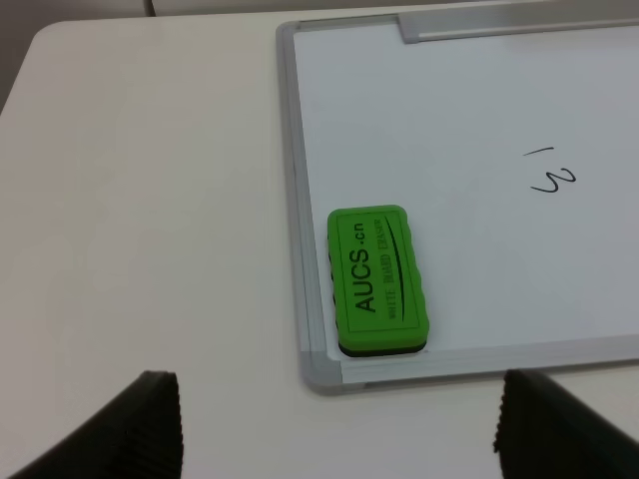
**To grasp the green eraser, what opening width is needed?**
Approx. 2.2 in

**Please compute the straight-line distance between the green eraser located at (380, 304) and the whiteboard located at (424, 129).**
Approx. 7.5 in

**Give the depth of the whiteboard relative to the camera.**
Approx. 20.1 in

